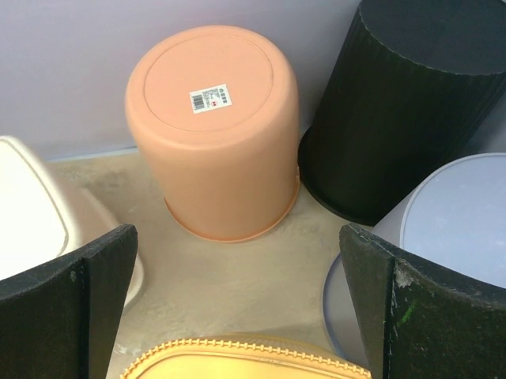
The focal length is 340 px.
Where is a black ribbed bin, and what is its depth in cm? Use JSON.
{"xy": [436, 53], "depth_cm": 34.0}
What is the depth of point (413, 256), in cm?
10.3
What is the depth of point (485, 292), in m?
0.076
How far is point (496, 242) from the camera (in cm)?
26.1
